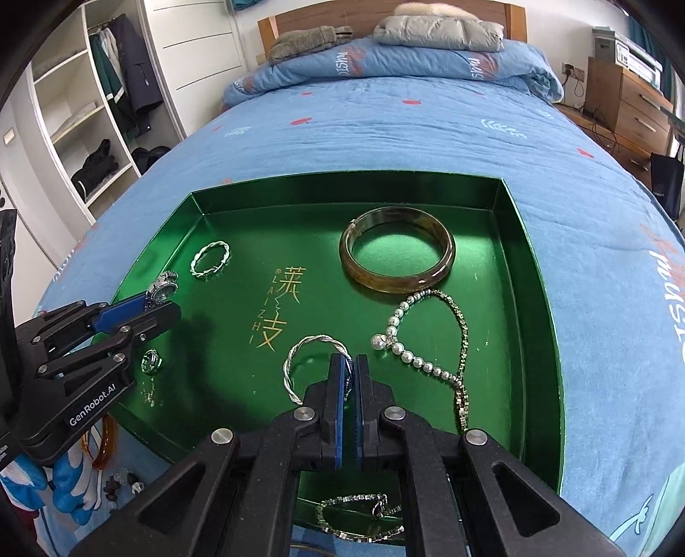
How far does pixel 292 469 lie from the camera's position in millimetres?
57

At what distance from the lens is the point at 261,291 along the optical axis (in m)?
0.17

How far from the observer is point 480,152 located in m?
0.28

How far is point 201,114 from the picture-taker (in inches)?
42.88

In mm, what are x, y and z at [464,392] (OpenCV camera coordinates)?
(57, 49, 115)

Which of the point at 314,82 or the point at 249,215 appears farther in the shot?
the point at 314,82

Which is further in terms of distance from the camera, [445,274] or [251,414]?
[445,274]

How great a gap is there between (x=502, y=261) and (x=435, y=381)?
98 millimetres

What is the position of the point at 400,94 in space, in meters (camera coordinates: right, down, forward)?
(0.135, -0.511, 0.534)

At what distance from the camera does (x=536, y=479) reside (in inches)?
1.68

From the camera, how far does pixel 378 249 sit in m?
0.18

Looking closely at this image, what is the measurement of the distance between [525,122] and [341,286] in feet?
1.90

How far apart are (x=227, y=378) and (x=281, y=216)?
0.14 metres

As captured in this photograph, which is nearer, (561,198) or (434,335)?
(434,335)

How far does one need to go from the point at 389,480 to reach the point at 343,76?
1.25m

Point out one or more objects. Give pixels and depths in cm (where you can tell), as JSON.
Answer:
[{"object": "amber bangle", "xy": [396, 253]}, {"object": "orange bangle", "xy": [107, 441]}, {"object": "small twisted silver ring", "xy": [210, 259]}, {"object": "blue bedspread", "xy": [385, 129], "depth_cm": 35.5}, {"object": "pearl-and-chain necklace", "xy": [433, 343]}, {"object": "silver chain", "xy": [360, 514]}]

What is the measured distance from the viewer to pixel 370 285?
15.7 centimetres

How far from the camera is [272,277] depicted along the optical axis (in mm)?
181
